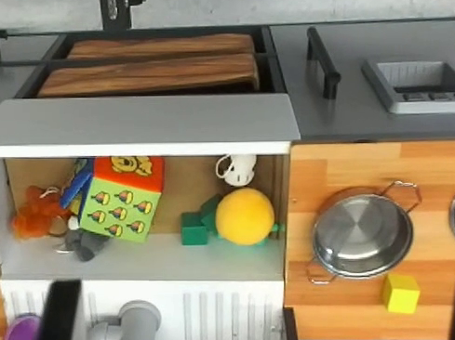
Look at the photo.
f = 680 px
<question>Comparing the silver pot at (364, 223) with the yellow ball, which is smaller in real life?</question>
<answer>The yellow ball</answer>
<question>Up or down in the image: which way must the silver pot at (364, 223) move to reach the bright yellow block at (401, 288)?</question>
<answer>Down</answer>
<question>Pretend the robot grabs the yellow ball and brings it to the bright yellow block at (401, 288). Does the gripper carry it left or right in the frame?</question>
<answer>Right</answer>
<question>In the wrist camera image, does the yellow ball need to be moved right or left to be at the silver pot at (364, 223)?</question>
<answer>Right</answer>
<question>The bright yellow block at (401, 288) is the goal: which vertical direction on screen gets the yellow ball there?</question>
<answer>Down</answer>
